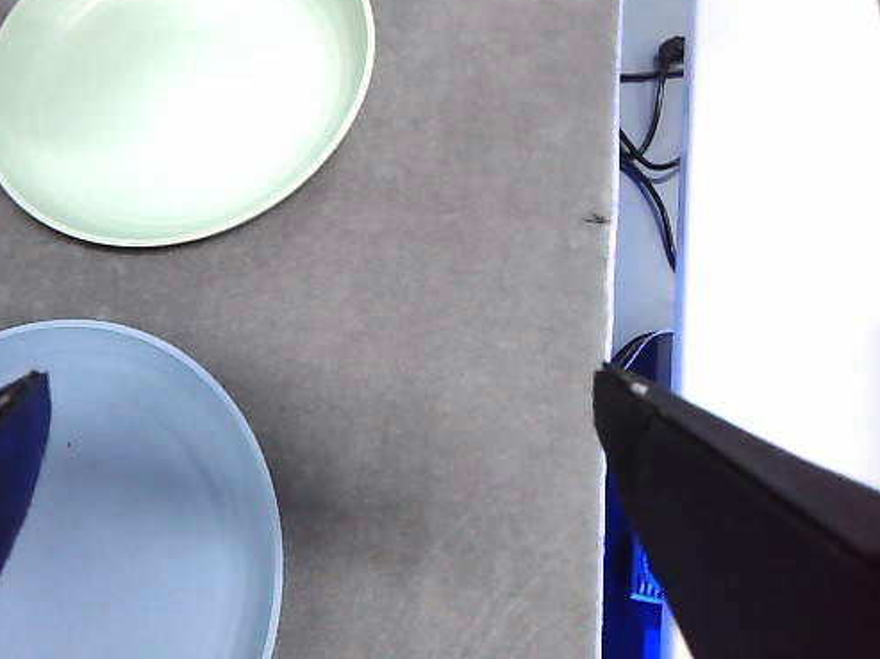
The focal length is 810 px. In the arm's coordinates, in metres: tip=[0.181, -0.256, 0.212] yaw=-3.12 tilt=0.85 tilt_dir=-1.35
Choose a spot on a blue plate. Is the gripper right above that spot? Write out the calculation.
Blue plate: at (145, 556)
Where the gripper would land: (445, 540)
Offset right in the picture: about -0.119 m
Offset up in the picture: about -0.002 m
Picture right, in the arm's axes = (cos(yaw), sin(yaw)) = (cos(-3.12), sin(-3.12)) = (-1.000, -0.022)
Picture up, in the arm's axes = (-sin(yaw), cos(yaw)) = (0.022, -1.000)
Move = offset right * picture right + offset up * picture up = -0.119 * (-1.000, -0.022) + (-0.002) * (0.022, -1.000) = (0.119, 0.005) m
Target = tip + move = (0.181, -0.256) + (0.119, 0.005) = (0.300, -0.251) m
Distance to move = sqrt(0.119^2 + 0.005^2) = 0.119 m
Lined up (within 0.02 m)? 0.119 >= 0.02, so no
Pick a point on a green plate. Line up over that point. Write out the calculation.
Green plate: at (161, 97)
Where the gripper would land: (445, 540)
Offset right in the picture: about -0.128 m
Offset up in the picture: about 0.218 m
Picture right, in the arm's axes = (cos(yaw), sin(yaw)) = (cos(-3.12), sin(-3.12)) = (-1.000, -0.022)
Picture up, in the arm's axes = (-sin(yaw), cos(yaw)) = (0.022, -1.000)
Move = offset right * picture right + offset up * picture up = -0.128 * (-1.000, -0.022) + 0.218 * (0.022, -1.000) = (0.133, -0.215) m
Target = tip + move = (0.181, -0.256) + (0.133, -0.215) = (0.314, -0.471) m
Distance to move = sqrt(0.133^2 + (-0.215)^2) = 0.253 m
Lined up to begin with (within 0.02 m)? 0.253 >= 0.02, so no
